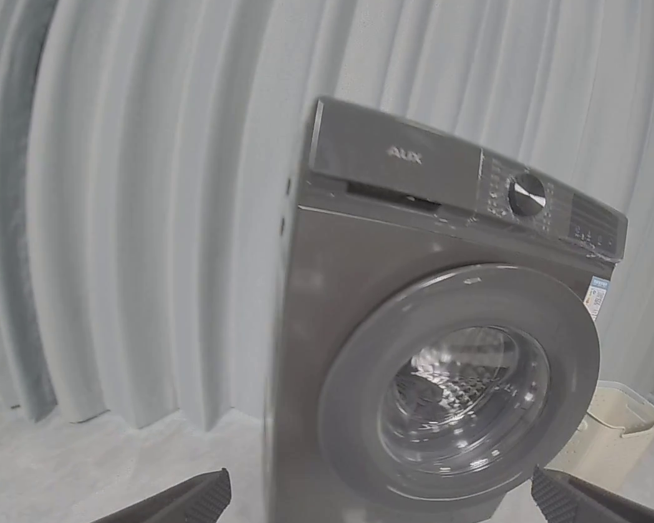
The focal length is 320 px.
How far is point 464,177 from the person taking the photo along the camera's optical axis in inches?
14.91

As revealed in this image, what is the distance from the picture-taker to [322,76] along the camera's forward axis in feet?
2.382

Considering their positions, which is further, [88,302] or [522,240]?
[88,302]

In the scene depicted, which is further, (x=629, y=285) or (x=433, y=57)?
(x=629, y=285)

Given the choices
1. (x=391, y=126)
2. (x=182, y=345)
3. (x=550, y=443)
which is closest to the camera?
(x=391, y=126)

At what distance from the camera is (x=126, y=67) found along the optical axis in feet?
2.058

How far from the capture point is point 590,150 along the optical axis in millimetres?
890

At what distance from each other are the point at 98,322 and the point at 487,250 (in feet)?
3.070

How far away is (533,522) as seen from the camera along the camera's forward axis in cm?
61.4

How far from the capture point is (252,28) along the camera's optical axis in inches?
26.99

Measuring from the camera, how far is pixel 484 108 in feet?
2.746

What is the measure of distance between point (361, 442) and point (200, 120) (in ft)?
2.359

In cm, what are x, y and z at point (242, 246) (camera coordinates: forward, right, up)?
(84.4, -22.0, 4.1)

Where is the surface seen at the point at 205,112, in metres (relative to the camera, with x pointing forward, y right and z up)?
(0.683, -0.271, 0.331)

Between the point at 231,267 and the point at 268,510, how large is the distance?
0.584 metres

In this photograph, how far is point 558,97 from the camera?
824 mm

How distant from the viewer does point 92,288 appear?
0.767 metres

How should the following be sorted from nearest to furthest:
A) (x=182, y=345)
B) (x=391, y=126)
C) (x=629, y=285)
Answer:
(x=391, y=126) → (x=182, y=345) → (x=629, y=285)

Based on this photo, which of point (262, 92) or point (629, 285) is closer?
point (262, 92)

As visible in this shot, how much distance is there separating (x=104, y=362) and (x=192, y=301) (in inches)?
13.86

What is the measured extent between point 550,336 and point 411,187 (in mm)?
316

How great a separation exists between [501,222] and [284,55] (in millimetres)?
649

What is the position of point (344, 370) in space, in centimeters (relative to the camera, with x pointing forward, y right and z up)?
(40.0, 2.1, -14.0)
